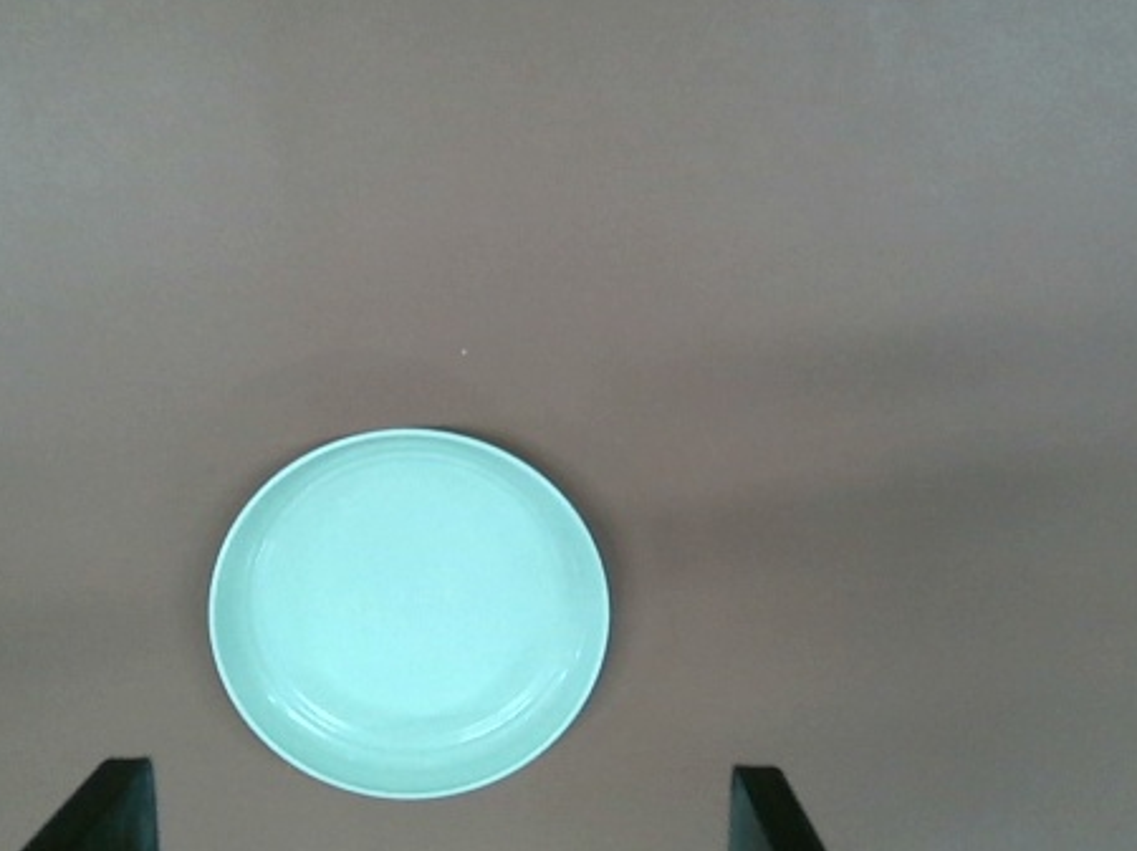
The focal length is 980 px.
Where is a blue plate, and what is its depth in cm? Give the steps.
Position in the image: (405, 609)
Edge pixels: (210, 613), (607, 613)
Apparent span = 607 - 210 = 397 px
Actual span ≈ 19.7 cm
Distance from the camera = focal length * actual span / apparent span = 980 * 19.7 / 397 = 48.6 cm
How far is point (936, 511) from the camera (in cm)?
50.7
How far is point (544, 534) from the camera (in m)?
0.494
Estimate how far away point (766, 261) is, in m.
0.476
